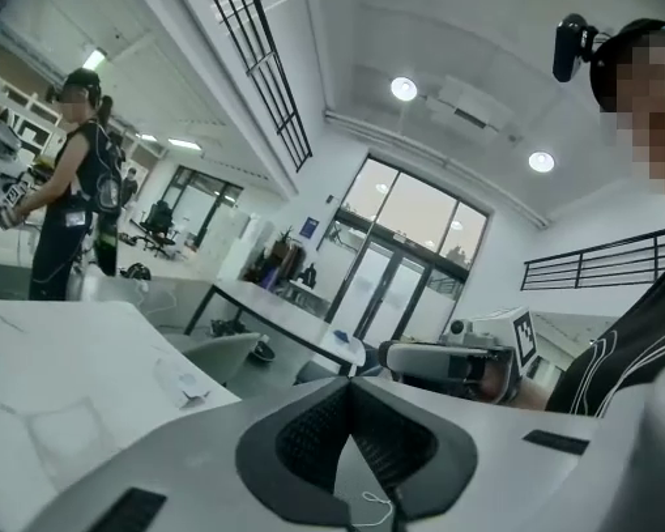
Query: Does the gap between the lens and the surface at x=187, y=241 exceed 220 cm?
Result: yes
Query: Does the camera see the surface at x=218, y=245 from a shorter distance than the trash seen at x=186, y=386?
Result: no
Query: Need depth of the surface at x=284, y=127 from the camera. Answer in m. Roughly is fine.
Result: Estimated at 3.29 m.
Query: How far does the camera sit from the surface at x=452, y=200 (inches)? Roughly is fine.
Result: The depth is 171 in.
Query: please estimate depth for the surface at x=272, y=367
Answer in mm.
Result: It's about 1802 mm away.
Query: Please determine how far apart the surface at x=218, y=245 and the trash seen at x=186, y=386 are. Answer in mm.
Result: That's roughly 4366 mm.
